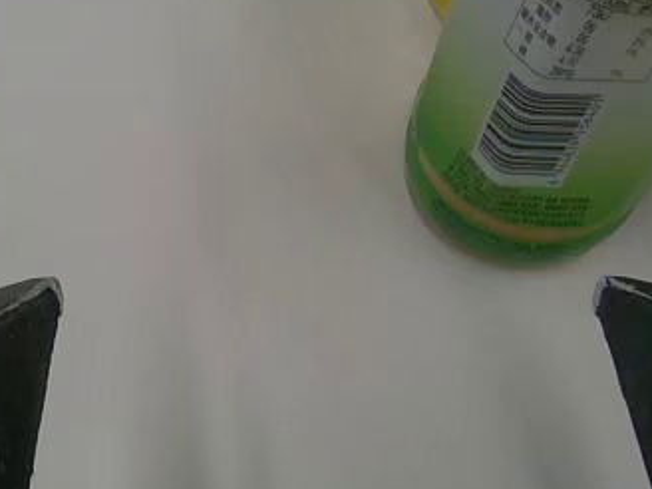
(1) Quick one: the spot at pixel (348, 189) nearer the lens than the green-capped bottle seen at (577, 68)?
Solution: No
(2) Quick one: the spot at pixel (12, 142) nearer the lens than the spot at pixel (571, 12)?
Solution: No
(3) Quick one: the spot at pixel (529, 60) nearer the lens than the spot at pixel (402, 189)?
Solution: Yes
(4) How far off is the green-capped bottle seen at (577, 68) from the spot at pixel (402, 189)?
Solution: About 0.077 m
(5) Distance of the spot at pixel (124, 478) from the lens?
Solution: About 0.177 m
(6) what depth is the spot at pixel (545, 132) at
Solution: About 0.167 m
